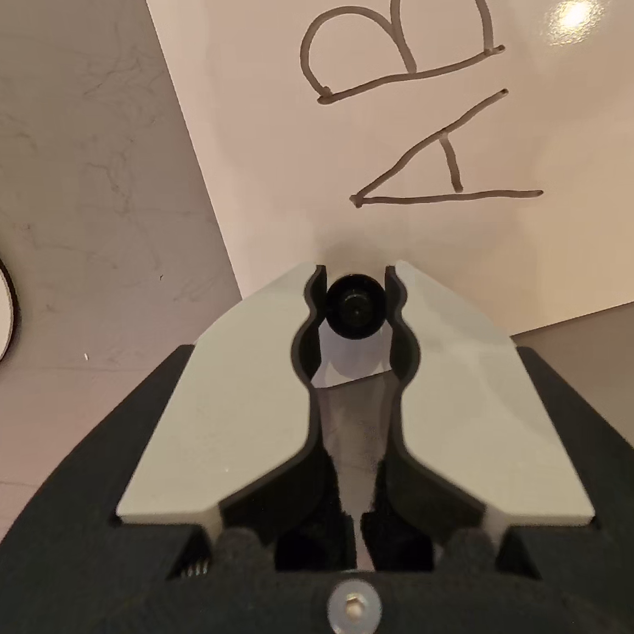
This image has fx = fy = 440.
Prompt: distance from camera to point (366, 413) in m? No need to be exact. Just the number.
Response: 0.16

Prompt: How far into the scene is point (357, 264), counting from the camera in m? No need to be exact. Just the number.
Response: 0.15

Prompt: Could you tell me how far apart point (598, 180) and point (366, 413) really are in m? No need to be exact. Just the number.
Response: 0.11

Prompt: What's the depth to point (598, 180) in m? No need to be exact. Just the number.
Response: 0.14

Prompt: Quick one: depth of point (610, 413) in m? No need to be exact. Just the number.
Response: 0.15

